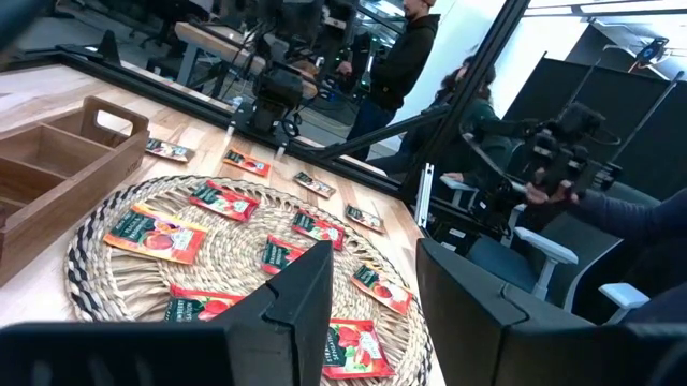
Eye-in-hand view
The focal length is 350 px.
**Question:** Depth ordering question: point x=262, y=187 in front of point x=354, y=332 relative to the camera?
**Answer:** no

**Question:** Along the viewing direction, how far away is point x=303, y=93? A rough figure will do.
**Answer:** 71 cm

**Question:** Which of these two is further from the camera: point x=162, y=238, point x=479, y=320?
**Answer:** point x=162, y=238

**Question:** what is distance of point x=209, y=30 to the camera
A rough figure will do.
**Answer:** 150 cm

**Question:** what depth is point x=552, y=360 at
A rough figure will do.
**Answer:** 5 cm

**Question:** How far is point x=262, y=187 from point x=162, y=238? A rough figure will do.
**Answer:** 22 cm

